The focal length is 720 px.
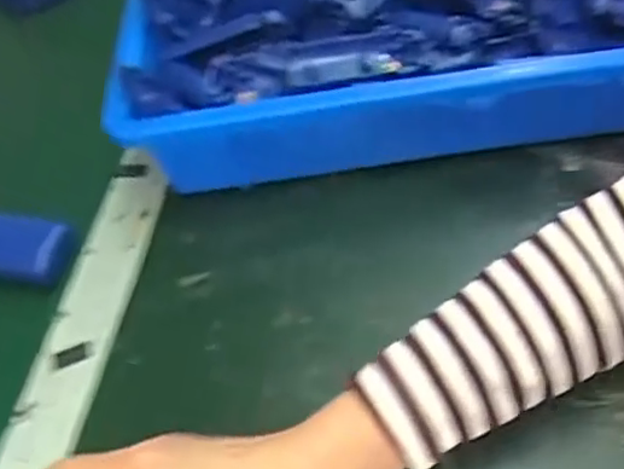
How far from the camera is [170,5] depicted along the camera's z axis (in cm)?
53.7

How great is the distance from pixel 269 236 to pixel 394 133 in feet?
0.347

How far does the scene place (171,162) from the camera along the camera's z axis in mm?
489

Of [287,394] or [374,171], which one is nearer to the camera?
[287,394]

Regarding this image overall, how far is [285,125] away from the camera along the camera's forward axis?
45.8 cm

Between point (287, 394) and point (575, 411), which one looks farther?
point (287, 394)

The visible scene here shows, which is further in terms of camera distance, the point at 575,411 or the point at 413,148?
the point at 413,148

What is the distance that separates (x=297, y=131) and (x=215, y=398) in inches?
6.62

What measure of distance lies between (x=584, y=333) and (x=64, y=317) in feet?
1.043

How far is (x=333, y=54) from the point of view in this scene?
1.599 feet

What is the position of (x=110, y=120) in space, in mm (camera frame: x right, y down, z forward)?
(-118, -69, 466)

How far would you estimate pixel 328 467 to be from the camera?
30.7 centimetres

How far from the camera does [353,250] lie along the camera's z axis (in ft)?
1.562

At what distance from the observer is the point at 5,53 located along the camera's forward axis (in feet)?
2.396

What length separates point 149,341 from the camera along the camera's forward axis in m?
0.460

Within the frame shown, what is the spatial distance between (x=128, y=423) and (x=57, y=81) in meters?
0.432

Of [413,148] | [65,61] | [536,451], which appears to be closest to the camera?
[536,451]

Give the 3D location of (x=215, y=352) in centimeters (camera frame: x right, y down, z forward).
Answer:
(-5.5, 7.1, 44.9)

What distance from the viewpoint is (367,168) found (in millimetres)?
503

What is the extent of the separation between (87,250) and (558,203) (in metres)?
0.316

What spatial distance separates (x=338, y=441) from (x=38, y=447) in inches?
8.21

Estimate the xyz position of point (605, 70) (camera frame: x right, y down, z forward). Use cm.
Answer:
(17.9, -10.0, 42.0)

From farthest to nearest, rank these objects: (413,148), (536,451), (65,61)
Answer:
(65,61) → (413,148) → (536,451)
